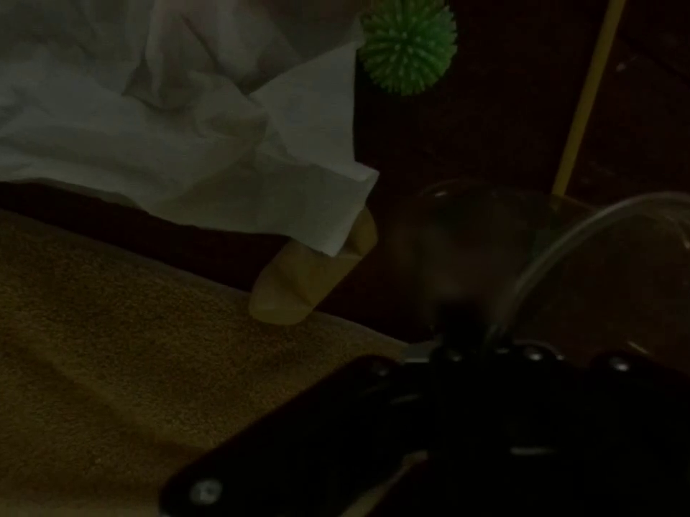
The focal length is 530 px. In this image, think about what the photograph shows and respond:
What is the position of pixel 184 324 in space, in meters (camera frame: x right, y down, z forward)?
(-0.077, 0.032, 0.256)

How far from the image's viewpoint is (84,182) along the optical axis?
201 millimetres

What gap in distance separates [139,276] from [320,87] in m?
0.12

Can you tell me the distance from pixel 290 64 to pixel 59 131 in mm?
86

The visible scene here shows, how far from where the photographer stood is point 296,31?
198 millimetres

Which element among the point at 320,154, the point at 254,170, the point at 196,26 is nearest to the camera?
the point at 196,26

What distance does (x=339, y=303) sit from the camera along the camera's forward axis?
27.6 cm

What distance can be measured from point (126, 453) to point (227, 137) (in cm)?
17.9

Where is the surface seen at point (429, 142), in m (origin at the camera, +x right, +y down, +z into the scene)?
(0.039, -0.053, 0.241)

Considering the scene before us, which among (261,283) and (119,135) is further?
(261,283)

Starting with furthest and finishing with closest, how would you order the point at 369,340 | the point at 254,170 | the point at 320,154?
the point at 369,340
the point at 254,170
the point at 320,154

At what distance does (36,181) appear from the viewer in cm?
21.6

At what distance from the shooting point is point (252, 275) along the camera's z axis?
0.845 feet

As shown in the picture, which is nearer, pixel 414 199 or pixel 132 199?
pixel 132 199

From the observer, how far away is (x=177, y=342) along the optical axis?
0.26m

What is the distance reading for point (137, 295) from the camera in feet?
0.80

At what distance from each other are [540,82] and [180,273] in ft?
0.61

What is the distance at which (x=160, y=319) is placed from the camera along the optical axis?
25.2 centimetres

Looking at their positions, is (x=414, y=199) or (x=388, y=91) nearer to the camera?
(x=388, y=91)

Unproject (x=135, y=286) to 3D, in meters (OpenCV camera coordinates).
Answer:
(-0.094, 0.013, 0.243)

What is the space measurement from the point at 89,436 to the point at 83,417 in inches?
0.49

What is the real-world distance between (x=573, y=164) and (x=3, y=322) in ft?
0.90

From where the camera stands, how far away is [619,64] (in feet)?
0.79
